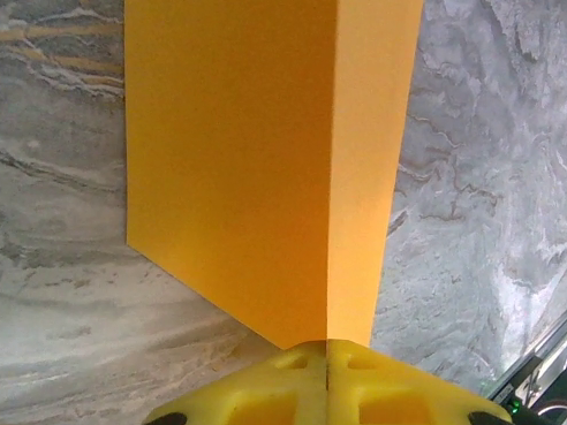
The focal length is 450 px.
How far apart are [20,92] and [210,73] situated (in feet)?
0.11

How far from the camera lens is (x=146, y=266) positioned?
11.2 centimetres

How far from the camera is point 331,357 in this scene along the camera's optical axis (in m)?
0.08

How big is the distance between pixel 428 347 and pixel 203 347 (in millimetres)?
163

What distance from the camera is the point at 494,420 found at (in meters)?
0.06

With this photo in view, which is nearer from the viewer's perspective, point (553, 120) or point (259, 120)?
point (259, 120)

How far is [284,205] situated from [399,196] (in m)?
0.11

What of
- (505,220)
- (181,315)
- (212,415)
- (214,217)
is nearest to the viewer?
(212,415)

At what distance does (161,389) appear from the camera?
0.13 metres

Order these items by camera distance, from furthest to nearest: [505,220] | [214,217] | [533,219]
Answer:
1. [533,219]
2. [505,220]
3. [214,217]

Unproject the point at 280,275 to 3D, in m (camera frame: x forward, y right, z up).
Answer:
(0.089, 0.000, -0.012)

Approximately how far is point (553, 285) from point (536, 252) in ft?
0.37

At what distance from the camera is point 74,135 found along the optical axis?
90mm

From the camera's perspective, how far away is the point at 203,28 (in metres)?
0.08

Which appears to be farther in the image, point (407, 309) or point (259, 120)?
point (407, 309)

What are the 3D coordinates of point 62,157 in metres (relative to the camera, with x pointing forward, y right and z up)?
(0.090, -0.043, 0.011)

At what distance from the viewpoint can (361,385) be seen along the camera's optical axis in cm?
7.1

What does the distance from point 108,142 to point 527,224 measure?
0.29 metres

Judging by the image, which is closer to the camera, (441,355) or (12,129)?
(12,129)

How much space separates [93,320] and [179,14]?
70 mm

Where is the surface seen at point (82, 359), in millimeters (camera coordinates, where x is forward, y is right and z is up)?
(109, -47, -34)

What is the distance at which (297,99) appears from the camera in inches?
2.92

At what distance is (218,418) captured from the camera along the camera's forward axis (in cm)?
6.5
